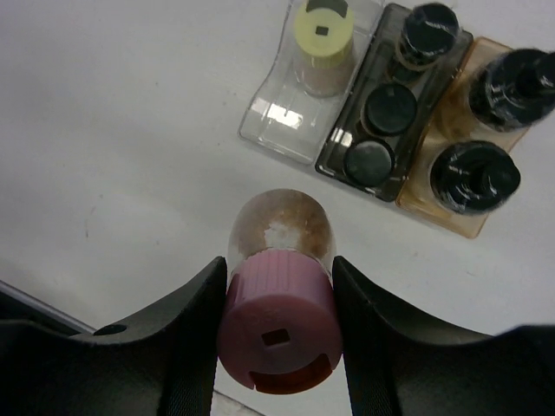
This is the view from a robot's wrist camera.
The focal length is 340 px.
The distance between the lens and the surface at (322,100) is 37.3 cm.
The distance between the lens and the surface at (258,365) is 12.2 cm.
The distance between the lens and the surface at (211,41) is 37.9 cm.
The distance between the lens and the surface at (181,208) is 41.0 cm.
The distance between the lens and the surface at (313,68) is 29.0 cm.
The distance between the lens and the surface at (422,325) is 7.1 cm.
